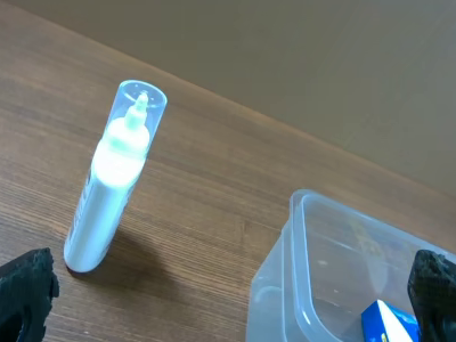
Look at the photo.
1. To put the container near (336,267) where the bottle near (138,107) is, should it go right or left in the photo?
[1] left
[2] right
1
2. In the robot's view, is the bottle near (138,107) narrower than 0.01 m?
[1] No
[2] Yes
1
3. Which vertical direction in the frame gets the bottle near (138,107) over to the container near (336,267)?
[1] down
[2] up
1
